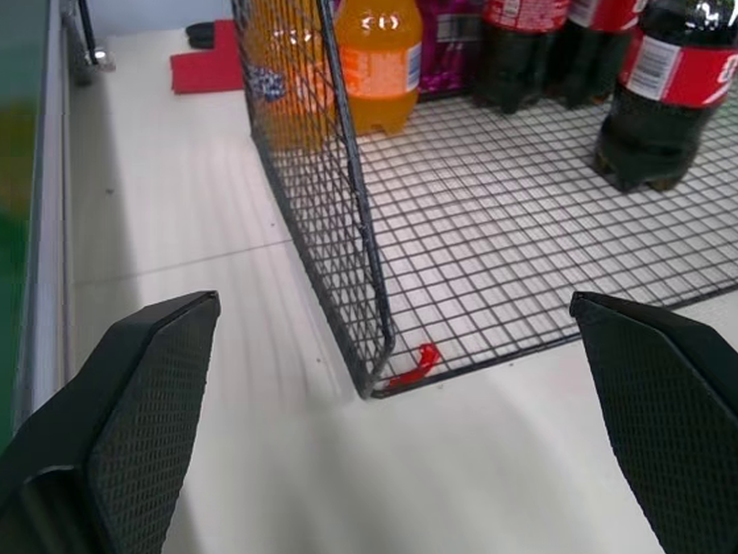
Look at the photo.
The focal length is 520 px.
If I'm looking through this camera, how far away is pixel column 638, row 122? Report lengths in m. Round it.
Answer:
0.32
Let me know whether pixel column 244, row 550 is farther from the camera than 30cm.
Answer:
No
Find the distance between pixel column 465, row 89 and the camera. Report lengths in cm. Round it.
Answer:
44
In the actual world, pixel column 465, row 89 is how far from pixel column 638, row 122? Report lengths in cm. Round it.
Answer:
16
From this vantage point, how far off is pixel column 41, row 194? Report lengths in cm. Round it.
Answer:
22
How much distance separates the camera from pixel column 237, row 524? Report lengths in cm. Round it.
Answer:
20
